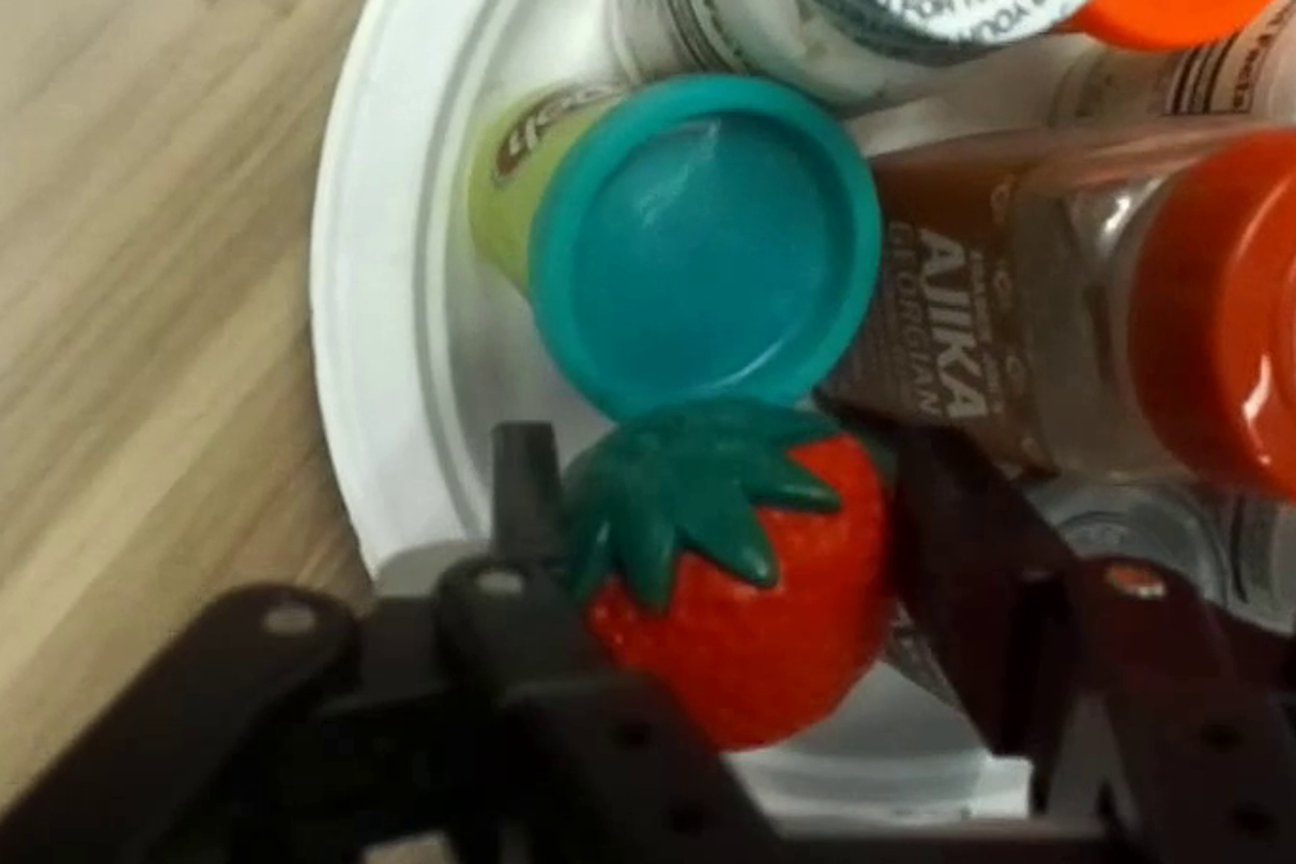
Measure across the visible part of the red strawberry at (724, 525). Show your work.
Physical span ~ 4.1 cm
Endpoints: (716, 401), (740, 746)
Span in pixels = sqrt((740 - 716)**2 + (746 - 401)**2) = 346 px
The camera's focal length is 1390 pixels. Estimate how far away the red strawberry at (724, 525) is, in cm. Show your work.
Depth = focal length * physical span / span in pixels = 1390 * 4.1 / 346 = 16.5 cm
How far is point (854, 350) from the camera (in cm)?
23.1
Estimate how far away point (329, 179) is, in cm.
21.3
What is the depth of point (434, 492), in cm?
22.1
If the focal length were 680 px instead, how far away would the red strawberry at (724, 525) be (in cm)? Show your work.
Depth = focal length * physical span / span in pixels = 680 * 4.1 / 346 = 8.1 cm
